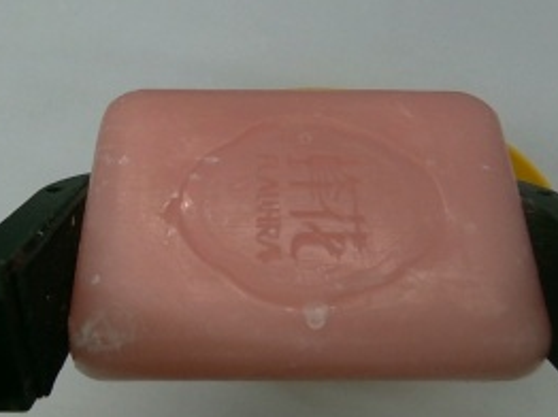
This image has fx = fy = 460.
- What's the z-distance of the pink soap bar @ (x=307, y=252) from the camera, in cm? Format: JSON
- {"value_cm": 7.5}
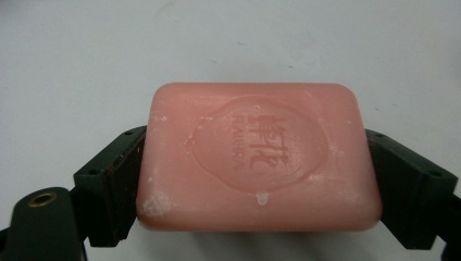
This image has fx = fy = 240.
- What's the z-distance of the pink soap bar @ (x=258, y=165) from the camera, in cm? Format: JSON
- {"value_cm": 7.4}
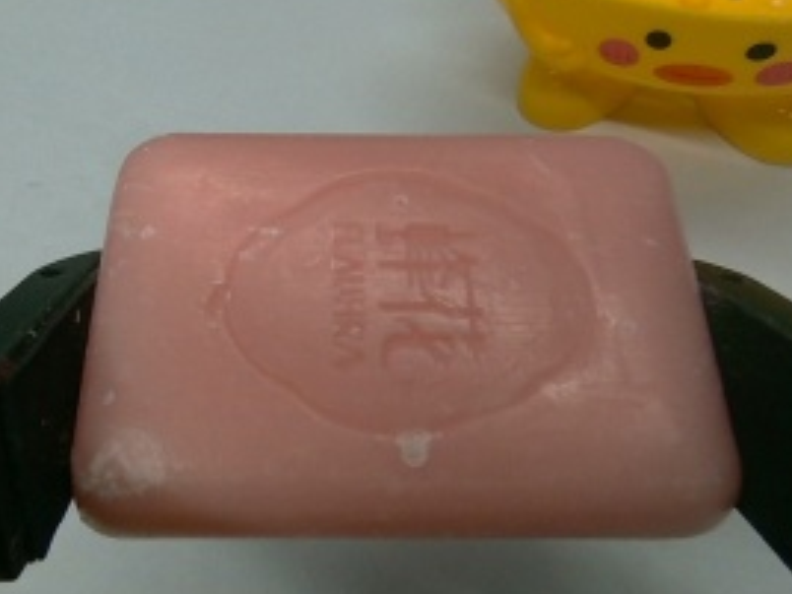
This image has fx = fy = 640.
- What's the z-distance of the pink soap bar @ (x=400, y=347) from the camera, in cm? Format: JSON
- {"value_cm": 7.5}
